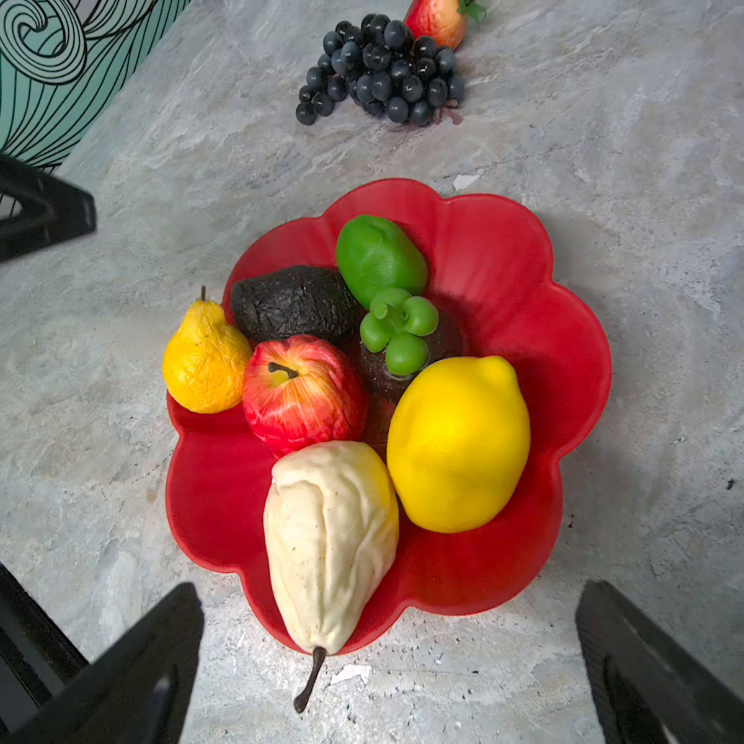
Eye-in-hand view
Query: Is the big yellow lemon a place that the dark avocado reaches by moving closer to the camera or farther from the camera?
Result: Closer.
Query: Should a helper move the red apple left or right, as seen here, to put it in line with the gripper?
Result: Right.
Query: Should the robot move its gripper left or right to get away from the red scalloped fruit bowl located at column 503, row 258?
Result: Left.
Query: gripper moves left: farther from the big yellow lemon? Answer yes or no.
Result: Yes.
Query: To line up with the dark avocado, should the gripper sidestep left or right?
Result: Left.
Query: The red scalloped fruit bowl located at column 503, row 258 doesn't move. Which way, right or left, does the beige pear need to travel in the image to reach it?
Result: Right.
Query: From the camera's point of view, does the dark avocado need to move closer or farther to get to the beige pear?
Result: Closer.
